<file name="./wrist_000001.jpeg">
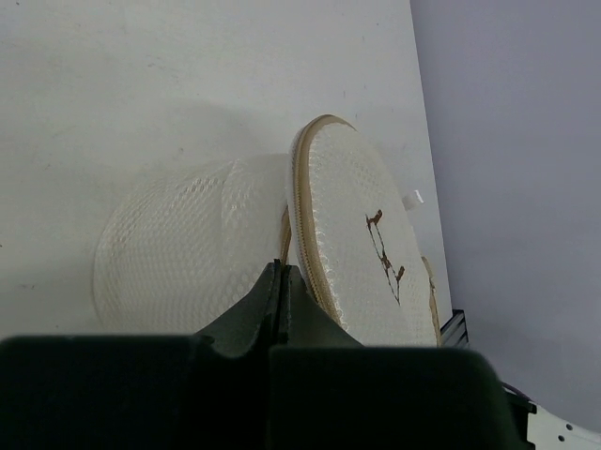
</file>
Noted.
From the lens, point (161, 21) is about 28.5 centimetres away.
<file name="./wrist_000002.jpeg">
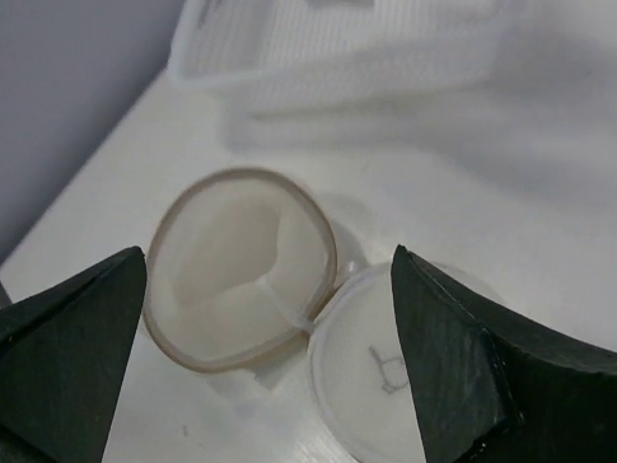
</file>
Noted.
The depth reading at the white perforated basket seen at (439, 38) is 38.1 centimetres.
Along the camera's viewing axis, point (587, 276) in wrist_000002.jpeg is 37.7 centimetres out.
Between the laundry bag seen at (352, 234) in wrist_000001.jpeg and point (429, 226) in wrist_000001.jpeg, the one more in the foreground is the laundry bag seen at (352, 234) in wrist_000001.jpeg.
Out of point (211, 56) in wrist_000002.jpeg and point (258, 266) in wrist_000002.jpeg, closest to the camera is point (258, 266) in wrist_000002.jpeg.
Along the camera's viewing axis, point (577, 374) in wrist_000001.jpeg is 64.8 centimetres out.
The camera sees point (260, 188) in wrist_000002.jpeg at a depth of 41.2 centimetres.
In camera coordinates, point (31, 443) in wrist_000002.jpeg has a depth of 8.5 centimetres.
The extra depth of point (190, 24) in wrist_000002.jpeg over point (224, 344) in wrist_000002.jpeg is 10.5 centimetres.
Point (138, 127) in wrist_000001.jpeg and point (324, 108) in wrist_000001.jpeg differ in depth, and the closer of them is point (138, 127) in wrist_000001.jpeg.
